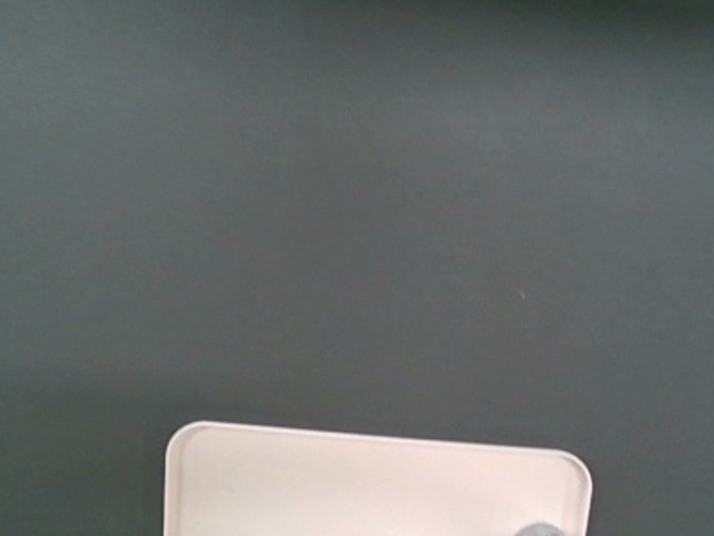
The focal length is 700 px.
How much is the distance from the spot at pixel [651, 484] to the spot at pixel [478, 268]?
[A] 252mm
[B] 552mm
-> A
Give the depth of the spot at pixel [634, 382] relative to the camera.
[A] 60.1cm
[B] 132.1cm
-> A
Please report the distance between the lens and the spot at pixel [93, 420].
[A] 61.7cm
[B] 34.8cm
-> A
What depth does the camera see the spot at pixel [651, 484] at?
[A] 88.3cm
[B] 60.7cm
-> B
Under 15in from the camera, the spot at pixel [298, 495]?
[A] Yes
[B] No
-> B
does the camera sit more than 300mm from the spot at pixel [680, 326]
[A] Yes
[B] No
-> A
